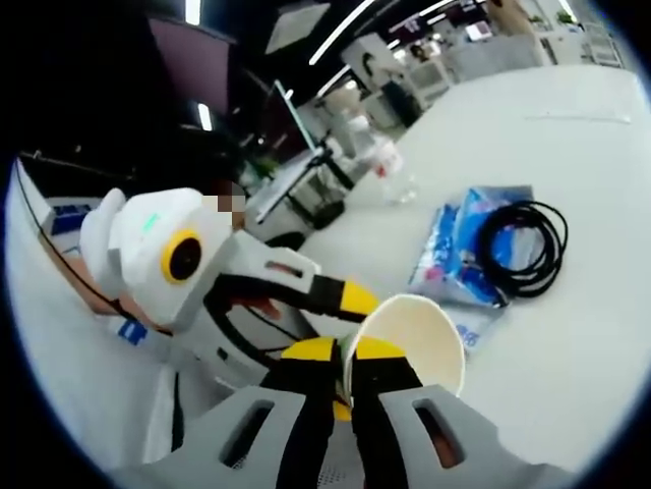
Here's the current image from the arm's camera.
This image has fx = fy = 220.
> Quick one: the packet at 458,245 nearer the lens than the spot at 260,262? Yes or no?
no
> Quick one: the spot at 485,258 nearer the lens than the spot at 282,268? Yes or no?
no
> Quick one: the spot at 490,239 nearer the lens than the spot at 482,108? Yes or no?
yes
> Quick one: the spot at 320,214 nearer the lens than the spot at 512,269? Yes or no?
no
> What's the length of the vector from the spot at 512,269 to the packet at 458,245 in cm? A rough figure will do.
about 7 centimetres
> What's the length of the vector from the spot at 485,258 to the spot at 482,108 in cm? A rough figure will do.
about 55 centimetres
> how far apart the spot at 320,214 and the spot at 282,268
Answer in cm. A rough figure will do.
about 43 centimetres
